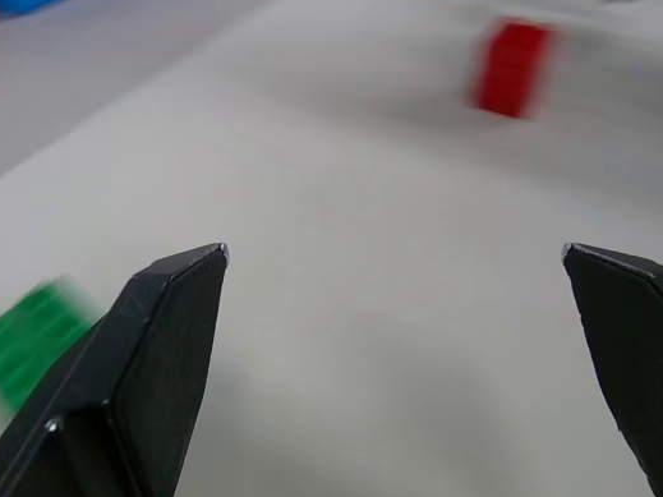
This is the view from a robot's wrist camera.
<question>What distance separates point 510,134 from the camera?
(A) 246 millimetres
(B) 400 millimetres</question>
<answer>(A)</answer>
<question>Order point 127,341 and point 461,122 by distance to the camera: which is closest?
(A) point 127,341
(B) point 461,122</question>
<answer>(A)</answer>
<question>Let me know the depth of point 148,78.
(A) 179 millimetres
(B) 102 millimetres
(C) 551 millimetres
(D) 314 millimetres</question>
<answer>(D)</answer>
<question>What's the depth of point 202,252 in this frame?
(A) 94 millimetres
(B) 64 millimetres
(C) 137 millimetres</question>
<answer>(A)</answer>
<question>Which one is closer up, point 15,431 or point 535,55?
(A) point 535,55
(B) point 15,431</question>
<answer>(B)</answer>
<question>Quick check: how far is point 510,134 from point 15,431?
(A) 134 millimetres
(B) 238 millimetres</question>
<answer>(B)</answer>
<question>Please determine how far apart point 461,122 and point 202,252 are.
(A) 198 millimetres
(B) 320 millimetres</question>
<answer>(A)</answer>
